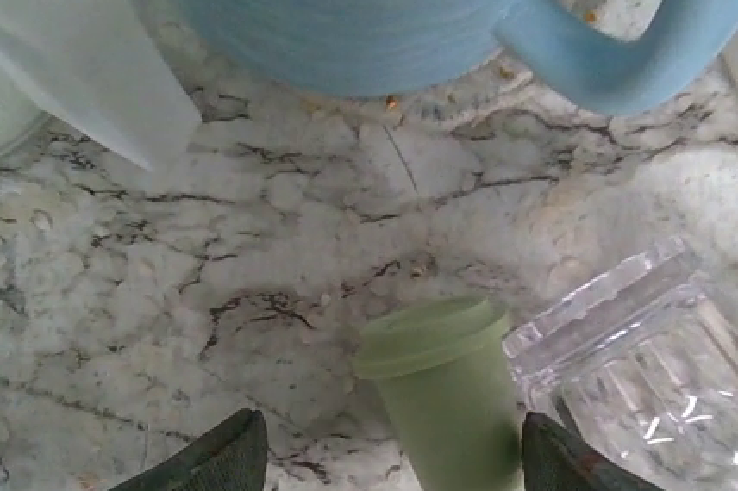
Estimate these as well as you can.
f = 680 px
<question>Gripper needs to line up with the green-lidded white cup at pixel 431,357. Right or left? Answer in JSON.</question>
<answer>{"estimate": "right"}</answer>
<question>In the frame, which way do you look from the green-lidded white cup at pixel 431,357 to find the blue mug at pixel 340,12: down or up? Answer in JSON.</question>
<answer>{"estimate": "up"}</answer>
